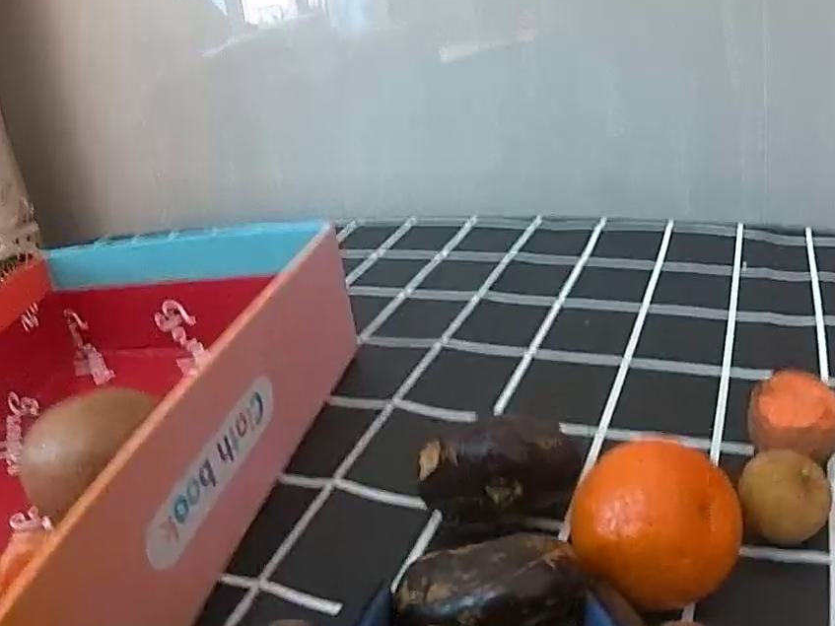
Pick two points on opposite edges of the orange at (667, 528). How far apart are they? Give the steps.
True size ~ 4.2 cm
Opposite edges: (590, 471), (728, 574)
Size in the image = sqrt((728 - 590)**2 + (574 - 471)**2) = 172 px
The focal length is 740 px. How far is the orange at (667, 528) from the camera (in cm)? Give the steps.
Depth = focal length * true size / size in the image = 740 * 4.2 / 172 = 18.1 cm
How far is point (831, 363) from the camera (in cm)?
26.4
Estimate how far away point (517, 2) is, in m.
0.387
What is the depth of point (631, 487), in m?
0.168
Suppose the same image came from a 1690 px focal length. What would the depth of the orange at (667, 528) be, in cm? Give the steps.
Depth = focal length * true size / size in the image = 1690 * 4.2 / 172 = 41.3 cm
